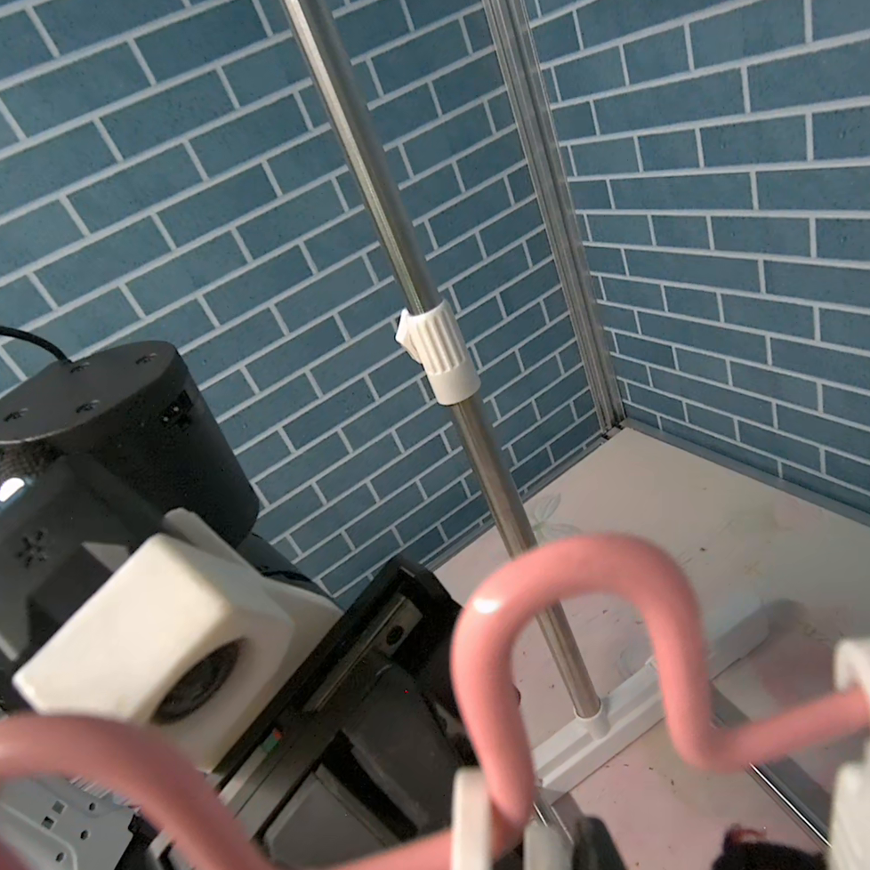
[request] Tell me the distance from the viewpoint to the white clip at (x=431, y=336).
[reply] 336 millimetres.
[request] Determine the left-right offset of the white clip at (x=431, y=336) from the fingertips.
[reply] Left 39 millimetres.
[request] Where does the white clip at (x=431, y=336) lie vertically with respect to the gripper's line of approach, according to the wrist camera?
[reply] Up 15 millimetres.
